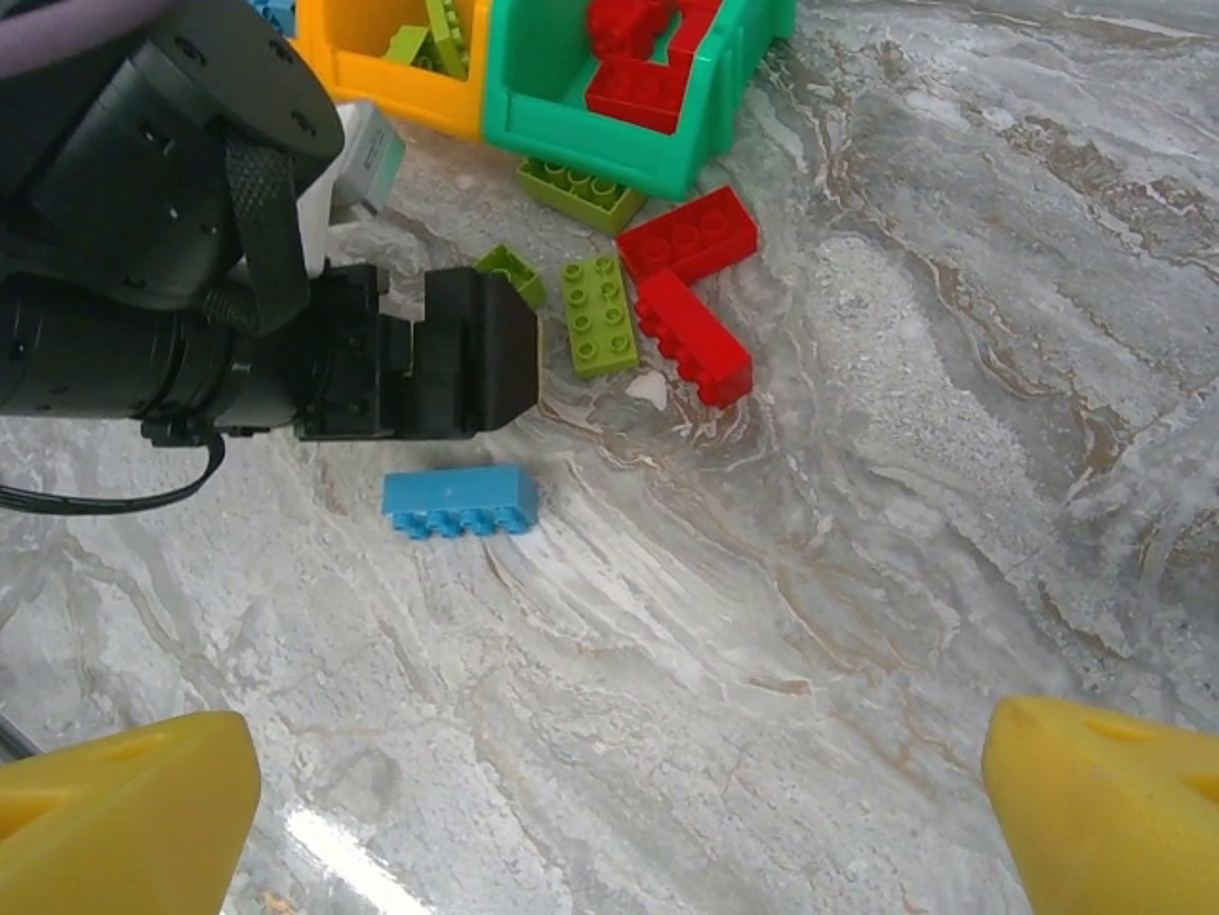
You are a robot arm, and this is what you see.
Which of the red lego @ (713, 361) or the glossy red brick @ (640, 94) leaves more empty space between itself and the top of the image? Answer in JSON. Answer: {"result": "the red lego"}
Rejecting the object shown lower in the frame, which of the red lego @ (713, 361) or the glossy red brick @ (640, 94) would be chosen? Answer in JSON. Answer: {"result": "the glossy red brick"}
